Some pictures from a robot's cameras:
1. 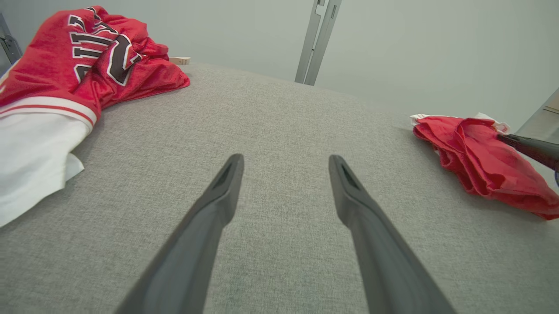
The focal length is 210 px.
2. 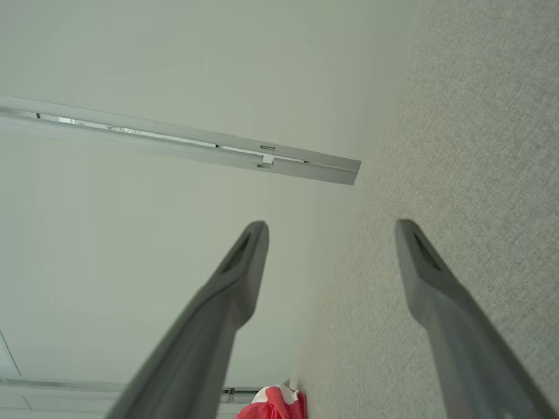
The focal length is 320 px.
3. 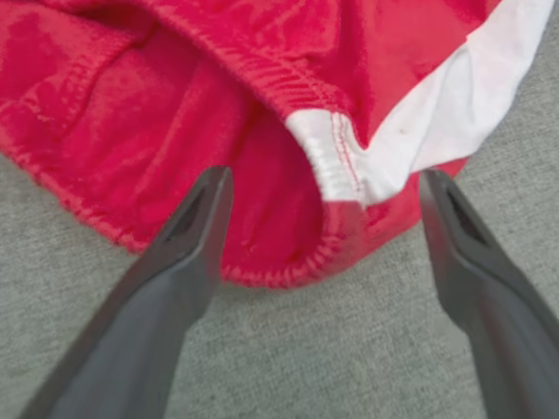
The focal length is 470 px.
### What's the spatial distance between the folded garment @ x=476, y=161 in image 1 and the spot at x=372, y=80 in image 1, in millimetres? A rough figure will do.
601 millimetres

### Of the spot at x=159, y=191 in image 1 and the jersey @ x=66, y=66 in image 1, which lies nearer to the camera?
The spot at x=159, y=191 in image 1

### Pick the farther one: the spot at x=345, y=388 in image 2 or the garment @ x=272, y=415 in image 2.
The garment @ x=272, y=415 in image 2

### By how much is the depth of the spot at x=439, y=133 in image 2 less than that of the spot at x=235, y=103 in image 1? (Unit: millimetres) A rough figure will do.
76 millimetres

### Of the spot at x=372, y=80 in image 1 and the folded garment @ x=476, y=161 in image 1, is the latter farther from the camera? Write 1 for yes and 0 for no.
0

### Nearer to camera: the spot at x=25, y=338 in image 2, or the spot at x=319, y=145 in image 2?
The spot at x=319, y=145 in image 2

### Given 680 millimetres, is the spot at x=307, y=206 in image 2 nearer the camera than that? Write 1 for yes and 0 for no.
0

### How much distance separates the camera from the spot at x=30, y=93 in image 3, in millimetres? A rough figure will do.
117 millimetres

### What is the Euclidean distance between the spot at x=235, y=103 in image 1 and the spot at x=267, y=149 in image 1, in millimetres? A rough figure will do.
104 millimetres

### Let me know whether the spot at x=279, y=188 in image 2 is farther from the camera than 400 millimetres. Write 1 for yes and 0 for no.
1

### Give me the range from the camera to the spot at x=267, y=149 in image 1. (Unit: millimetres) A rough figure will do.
246 millimetres

